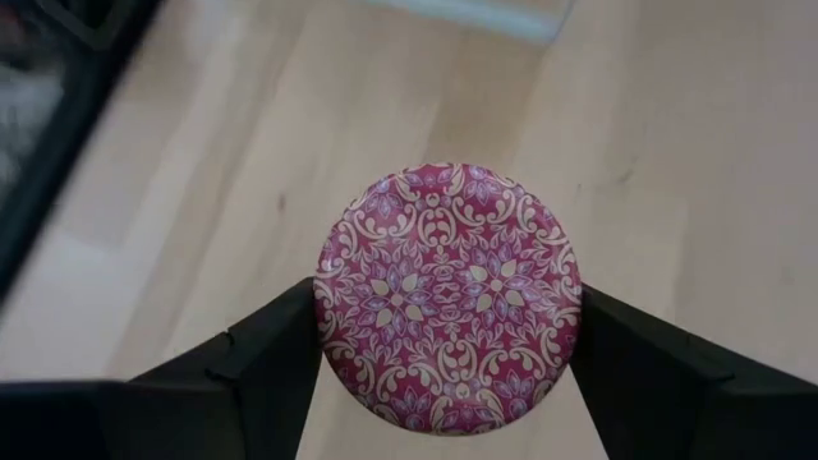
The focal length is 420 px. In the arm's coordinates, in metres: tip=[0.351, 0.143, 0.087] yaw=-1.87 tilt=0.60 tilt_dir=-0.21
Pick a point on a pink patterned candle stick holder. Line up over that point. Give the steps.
Pink patterned candle stick holder: at (447, 297)
Spot straight below the gripper: (447, 299)
Offset right in the image ~ -0.001 m
Offset up in the image ~ 0.000 m
Image right, in the arm's axes = (cos(yaw), sin(yaw)) = (cos(-1.87), sin(-1.87)) = (-0.295, -0.956)
Image up, in the arm's axes = (-sin(yaw), cos(yaw)) = (0.956, -0.295)
Move = offset right * image right + offset up * image up = -0.001 * (-0.295, -0.956) + 0.000 * (0.956, -0.295) = (0.000, 0.001) m
Target = tip + move = (0.351, 0.143) + (0.000, 0.001) = (0.351, 0.144) m
Distance to move = sqrt(0.000**2 + 0.001**2) = 0.001 m
Lined up already (within 0.02 m)? 0.001 < 0.02, so yes
